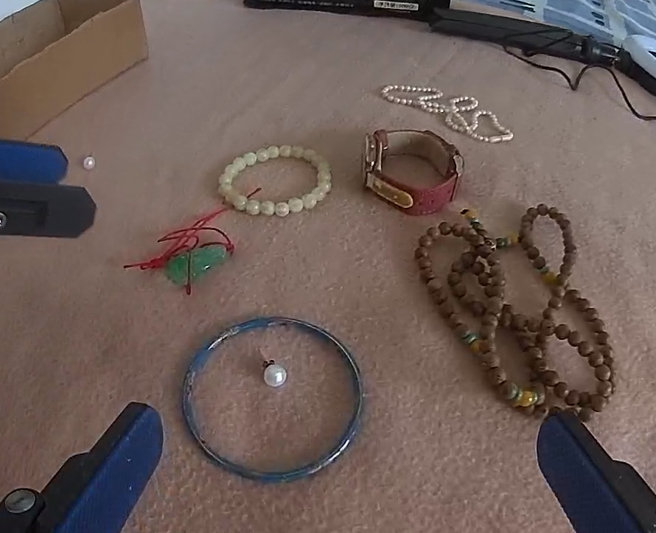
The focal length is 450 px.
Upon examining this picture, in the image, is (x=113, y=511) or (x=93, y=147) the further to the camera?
(x=93, y=147)

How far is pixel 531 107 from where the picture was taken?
0.32 meters

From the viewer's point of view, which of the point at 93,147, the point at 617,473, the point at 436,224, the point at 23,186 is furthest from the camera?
the point at 93,147

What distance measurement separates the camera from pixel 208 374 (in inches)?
6.93

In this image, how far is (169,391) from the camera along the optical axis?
0.17m

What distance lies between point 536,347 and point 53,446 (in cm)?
20.6

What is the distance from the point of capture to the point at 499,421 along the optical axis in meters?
0.16

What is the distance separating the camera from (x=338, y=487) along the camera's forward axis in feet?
0.48

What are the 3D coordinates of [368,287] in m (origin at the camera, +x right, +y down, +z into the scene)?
(0.018, 0.010, 0.204)

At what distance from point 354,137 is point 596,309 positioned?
0.577 ft

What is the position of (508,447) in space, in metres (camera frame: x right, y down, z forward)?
(0.069, 0.070, 0.156)

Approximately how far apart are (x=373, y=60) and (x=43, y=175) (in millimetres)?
281

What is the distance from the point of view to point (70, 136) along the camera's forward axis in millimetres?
289

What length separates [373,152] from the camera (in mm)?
239

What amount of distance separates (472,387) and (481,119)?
0.681ft

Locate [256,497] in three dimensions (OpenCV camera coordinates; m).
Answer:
(-0.026, 0.082, 0.145)

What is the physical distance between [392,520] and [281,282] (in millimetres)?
113

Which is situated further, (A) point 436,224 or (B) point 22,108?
(B) point 22,108

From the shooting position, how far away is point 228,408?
16.8cm

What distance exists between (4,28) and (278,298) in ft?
1.46

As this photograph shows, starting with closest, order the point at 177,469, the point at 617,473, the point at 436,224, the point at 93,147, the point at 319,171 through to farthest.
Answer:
the point at 617,473
the point at 177,469
the point at 436,224
the point at 319,171
the point at 93,147

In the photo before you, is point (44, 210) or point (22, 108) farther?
point (22, 108)

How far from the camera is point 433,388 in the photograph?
173 mm
